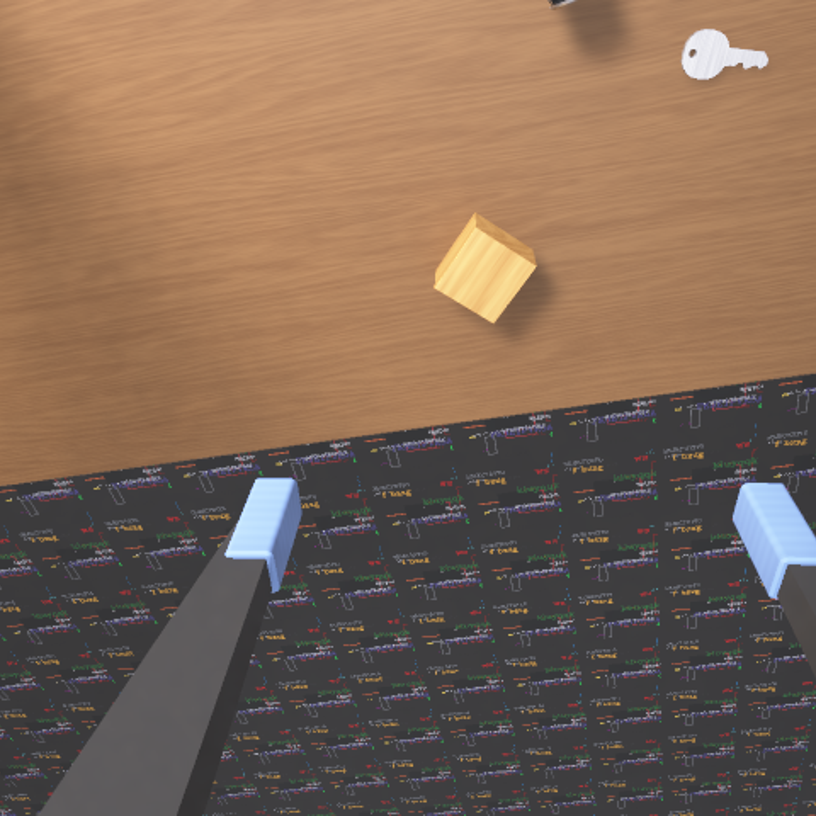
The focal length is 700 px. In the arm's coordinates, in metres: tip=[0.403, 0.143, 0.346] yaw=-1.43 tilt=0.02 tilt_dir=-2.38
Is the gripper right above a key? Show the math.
Key: at (716, 55)
Where the gripper would land: (478, 142)
Error right in the image: about 0.119 m
Error up in the image: about 0.042 m
Image right, in the arm's axes = (cos(yaw), sin(yaw)) = (cos(-1.43), sin(-1.43)) = (0.140, -0.990)
Image up, in the arm's axes = (-sin(yaw), cos(yaw)) = (0.990, 0.140)
Move = error right * image right + error up * image up = 0.119 * (0.140, -0.990) + 0.042 * (0.990, 0.140) = (0.058, -0.112) m
New position = tip + move = (0.403, 0.143) + (0.058, -0.112) = (0.461, 0.031) m
Distance to move = sqrt(0.058^2 + (-0.112)^2) = 0.126 m
Lined up (within 0.02 m)? 0.126 >= 0.02, so no
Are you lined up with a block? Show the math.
Block: at (485, 269)
Where the gripper would land: (478, 142)
Error right in the image: about 0.004 m
Error up in the image: about -0.062 m
Image right, in the arm's axes = (cos(yaw), sin(yaw)) = (cos(-1.43), sin(-1.43)) = (0.140, -0.990)
Image up, in the arm's axes = (-sin(yaw), cos(yaw)) = (0.990, 0.140)
Move = error right * image right + error up * image up = 0.004 * (0.140, -0.990) + (-0.062) * (0.990, 0.140) = (-0.061, -0.013) m
New position = tip + move = (0.403, 0.143) + (-0.061, -0.013) = (0.342, 0.130) m
Distance to move = sqrt((-0.061)^2 + (-0.013)^2) = 0.062 m
Lined up (within 0.02 m)? 0.062 >= 0.02, so no
